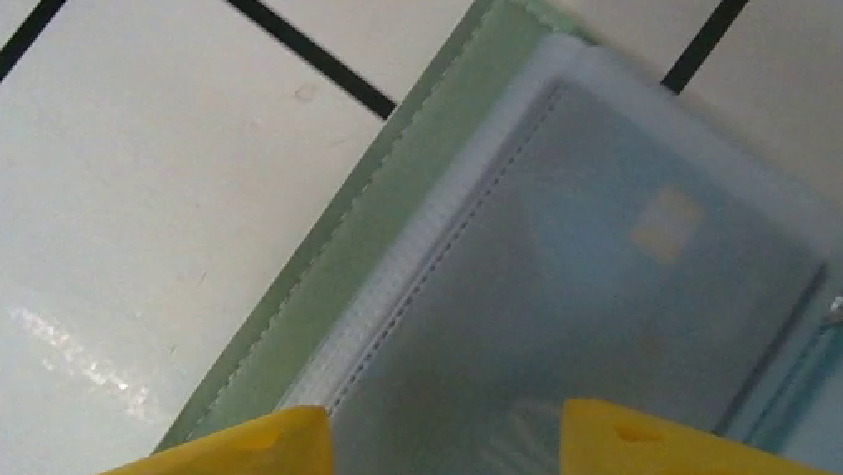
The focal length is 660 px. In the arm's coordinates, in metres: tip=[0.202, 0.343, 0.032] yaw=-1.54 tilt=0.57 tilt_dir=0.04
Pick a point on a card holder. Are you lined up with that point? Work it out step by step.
Card holder: at (394, 241)
Where the gripper would land: (442, 430)
Error right in the picture ~ -0.007 m
Error up in the picture ~ 0.028 m
Picture right, in the arm's axes = (cos(yaw), sin(yaw)) = (cos(-1.54), sin(-1.54)) = (0.031, -1.000)
Picture up, in the arm's axes = (-sin(yaw), cos(yaw)) = (1.000, 0.031)
Move = error right * picture right + error up * picture up = -0.007 * (0.031, -1.000) + 0.028 * (1.000, 0.031) = (0.028, 0.008) m
New position = tip + move = (0.202, 0.343) + (0.028, 0.008) = (0.230, 0.351) m
Distance to move = sqrt(0.028**2 + 0.008**2) = 0.029 m
Lined up (within 0.02 m)? 0.029 >= 0.02, so no
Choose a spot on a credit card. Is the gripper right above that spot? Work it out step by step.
Credit card: at (629, 323)
Where the gripper would land: (442, 430)
Error right in the picture ~ 0.028 m
Error up in the picture ~ 0.015 m
Picture right, in the arm's axes = (cos(yaw), sin(yaw)) = (cos(-1.54), sin(-1.54)) = (0.031, -1.000)
Picture up, in the arm's axes = (-sin(yaw), cos(yaw)) = (1.000, 0.031)
Move = error right * picture right + error up * picture up = 0.028 * (0.031, -1.000) + 0.015 * (1.000, 0.031) = (0.016, -0.028) m
New position = tip + move = (0.202, 0.343) + (0.016, -0.028) = (0.218, 0.315) m
Distance to move = sqrt(0.016**2 + (-0.028)**2) = 0.032 m
Lined up (within 0.02 m)? 0.032 >= 0.02, so no
